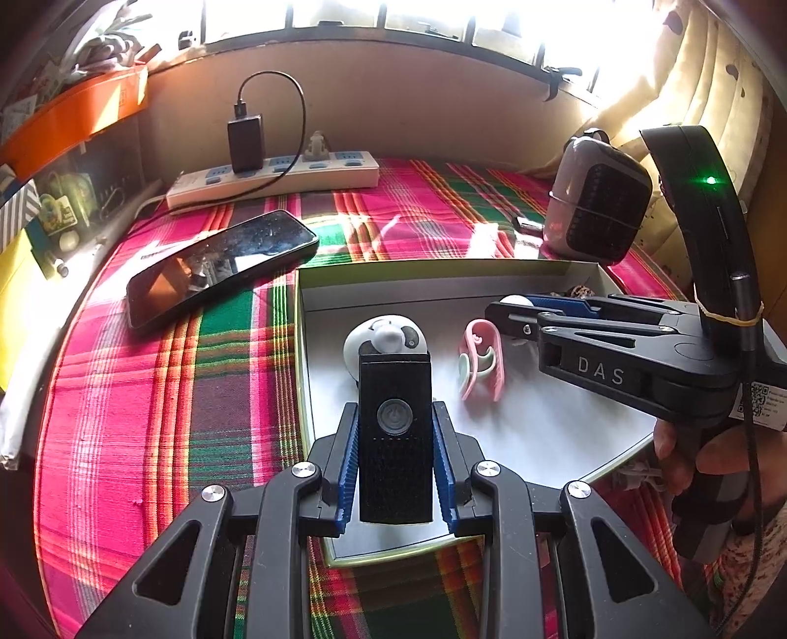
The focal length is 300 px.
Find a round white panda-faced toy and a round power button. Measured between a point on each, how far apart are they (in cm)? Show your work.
Round white panda-faced toy: at (383, 336), depth: about 15.0 cm
Round power button: at (395, 417), depth: about 10.7 cm
Difference across the image: about 2.9 cm
Depth difference = 15.0 - 10.7 = 4.3 cm
Straight-line distance = sqrt(difference across the image^2 + depth difference^2) = sqrt(2.9^2 + 4.3^2) = 5.2 cm
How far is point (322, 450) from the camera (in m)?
0.090
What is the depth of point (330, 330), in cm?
17.8
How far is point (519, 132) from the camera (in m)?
0.418
